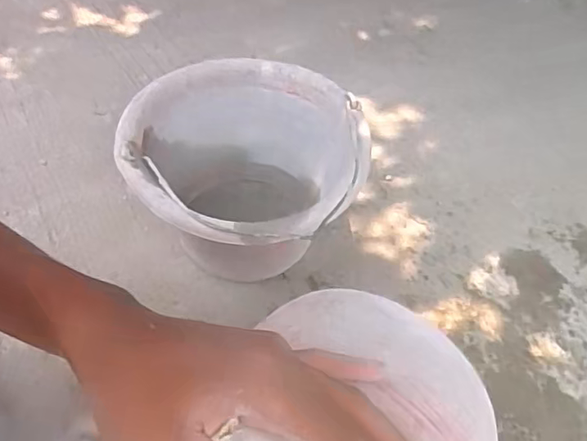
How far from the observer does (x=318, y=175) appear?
0.62m

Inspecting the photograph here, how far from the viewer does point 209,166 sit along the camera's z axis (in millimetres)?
643

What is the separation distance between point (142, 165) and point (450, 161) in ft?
1.47

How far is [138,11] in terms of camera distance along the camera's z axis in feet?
2.99

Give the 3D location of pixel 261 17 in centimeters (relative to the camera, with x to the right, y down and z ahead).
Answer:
(-5.9, -37.5, 95.1)

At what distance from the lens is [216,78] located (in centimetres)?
59.5

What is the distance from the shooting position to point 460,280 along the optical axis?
63.5 centimetres

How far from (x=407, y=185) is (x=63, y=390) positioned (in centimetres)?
47.1

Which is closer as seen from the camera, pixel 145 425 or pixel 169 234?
pixel 145 425

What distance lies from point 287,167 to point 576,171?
1.326ft

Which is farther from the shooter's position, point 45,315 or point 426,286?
point 426,286

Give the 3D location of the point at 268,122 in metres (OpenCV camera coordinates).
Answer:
(-0.031, -0.117, 0.626)

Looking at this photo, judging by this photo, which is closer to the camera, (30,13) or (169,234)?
(169,234)

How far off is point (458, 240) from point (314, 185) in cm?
19.1

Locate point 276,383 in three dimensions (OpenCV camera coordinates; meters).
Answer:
(-0.008, 0.066, 0.231)

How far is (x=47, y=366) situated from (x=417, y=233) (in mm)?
438

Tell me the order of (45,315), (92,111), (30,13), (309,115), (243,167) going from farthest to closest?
1. (30,13)
2. (92,111)
3. (243,167)
4. (309,115)
5. (45,315)

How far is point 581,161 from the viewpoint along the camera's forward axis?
0.77 metres

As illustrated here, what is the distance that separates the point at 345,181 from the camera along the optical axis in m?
0.48

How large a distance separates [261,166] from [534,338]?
1.141 ft

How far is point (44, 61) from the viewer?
0.81 meters

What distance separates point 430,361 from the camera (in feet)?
1.16

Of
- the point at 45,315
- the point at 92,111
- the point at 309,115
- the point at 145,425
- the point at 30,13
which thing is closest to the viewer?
the point at 145,425
